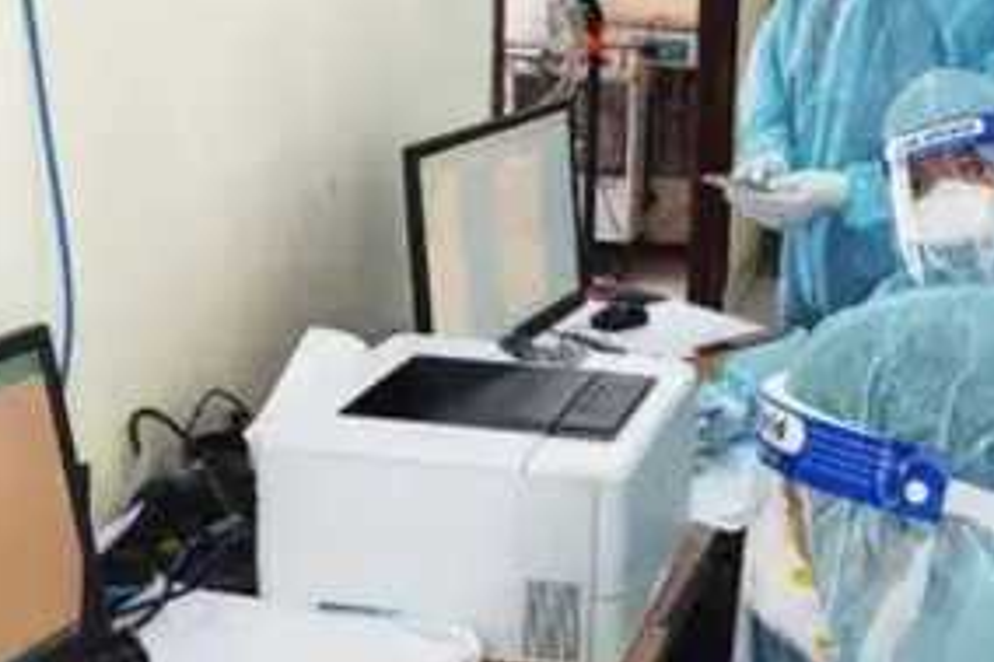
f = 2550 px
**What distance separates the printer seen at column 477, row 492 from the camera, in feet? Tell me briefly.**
About 7.6 ft from the camera.

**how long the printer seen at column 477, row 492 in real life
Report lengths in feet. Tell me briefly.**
It comes to about 1.3 ft.

